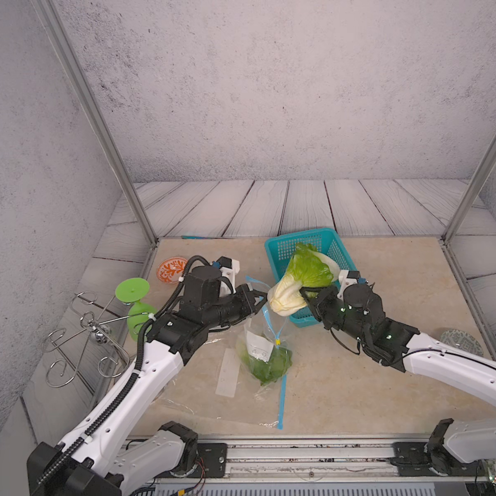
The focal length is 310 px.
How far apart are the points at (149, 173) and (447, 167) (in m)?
1.00
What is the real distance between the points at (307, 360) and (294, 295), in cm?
28.0
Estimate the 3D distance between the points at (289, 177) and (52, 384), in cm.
84.7
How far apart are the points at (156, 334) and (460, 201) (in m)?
1.11
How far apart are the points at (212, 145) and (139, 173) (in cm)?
27.7
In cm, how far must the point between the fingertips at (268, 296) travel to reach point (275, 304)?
4.0
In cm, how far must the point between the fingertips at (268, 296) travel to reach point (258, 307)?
6.0
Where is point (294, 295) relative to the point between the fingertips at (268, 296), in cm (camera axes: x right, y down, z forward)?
6.4, -0.4, -1.0
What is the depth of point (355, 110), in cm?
90.8
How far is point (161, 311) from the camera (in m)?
0.57
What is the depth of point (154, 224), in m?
1.22
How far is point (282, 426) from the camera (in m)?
0.80
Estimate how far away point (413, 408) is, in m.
0.83
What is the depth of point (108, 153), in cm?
95.9
